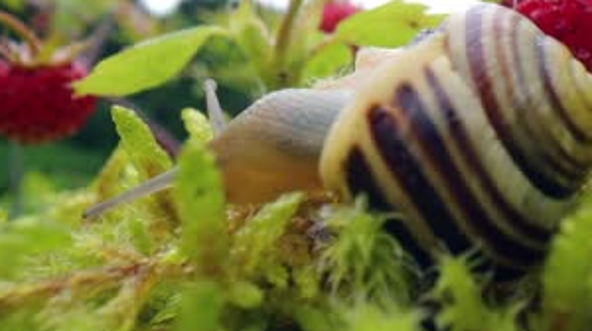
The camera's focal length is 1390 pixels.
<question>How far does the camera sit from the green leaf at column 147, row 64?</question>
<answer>About 0.131m.</answer>
